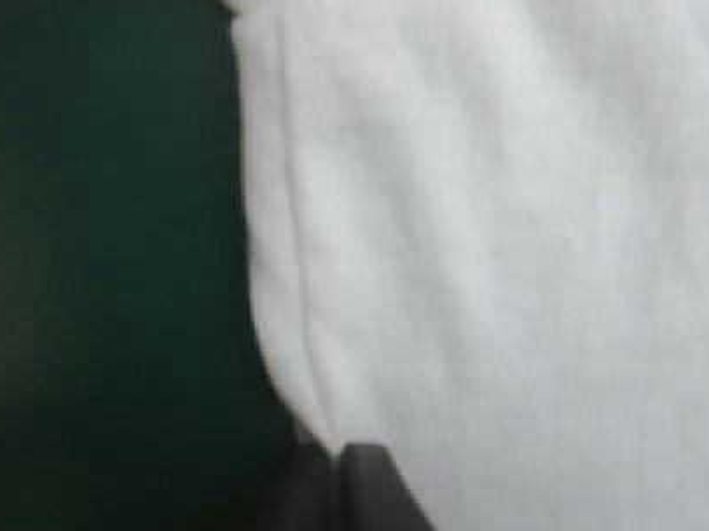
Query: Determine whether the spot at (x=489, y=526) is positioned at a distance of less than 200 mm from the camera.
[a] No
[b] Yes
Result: b
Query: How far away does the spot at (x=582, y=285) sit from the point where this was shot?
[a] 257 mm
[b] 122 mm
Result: b
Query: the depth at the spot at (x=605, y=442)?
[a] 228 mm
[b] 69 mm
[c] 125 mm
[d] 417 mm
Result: c
